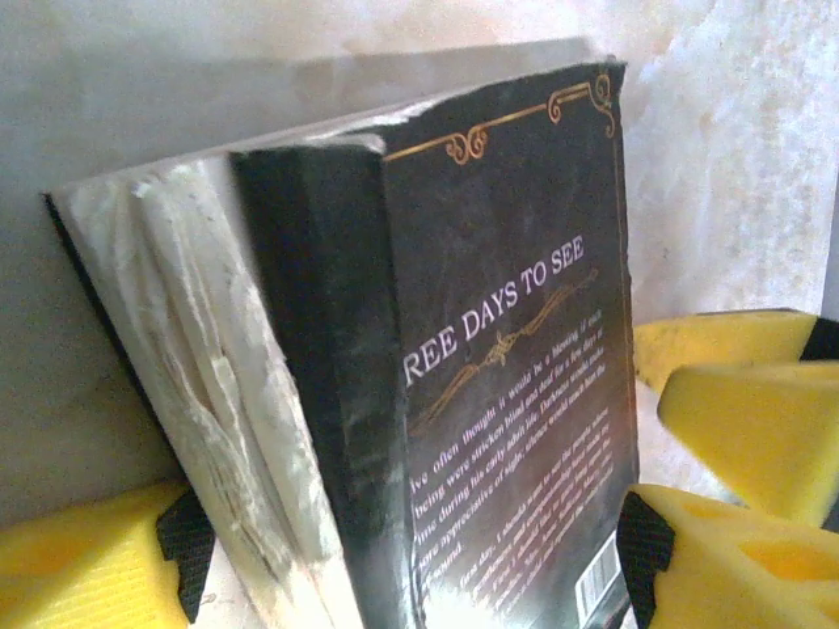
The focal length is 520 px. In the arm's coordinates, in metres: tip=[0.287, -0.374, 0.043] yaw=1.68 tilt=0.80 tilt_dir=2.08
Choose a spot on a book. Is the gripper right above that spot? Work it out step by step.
Book: pixel (511, 341)
Going straight down, the gripper lands at: (386, 490)
Error right in the picture ≈ 0.041 m
Error up in the picture ≈ 0.023 m
Picture right, in the arm's axes = (cos(yaw), sin(yaw)) = (cos(1.68), sin(1.68)) = (-0.109, 0.994)
Picture up, in the arm's axes = (-sin(yaw), cos(yaw)) = (-0.994, -0.109)
Move = error right * picture right + error up * picture up = 0.041 * (-0.109, 0.994) + 0.023 * (-0.994, -0.109) = (-0.027, 0.038) m
New position = tip + move = (0.287, -0.374) + (-0.027, 0.038) = (0.260, -0.336) m
Distance to move = sqrt((-0.027)^2 + 0.038^2) = 0.047 m
Lined up (within 0.02 m)? 0.047 >= 0.02, so no
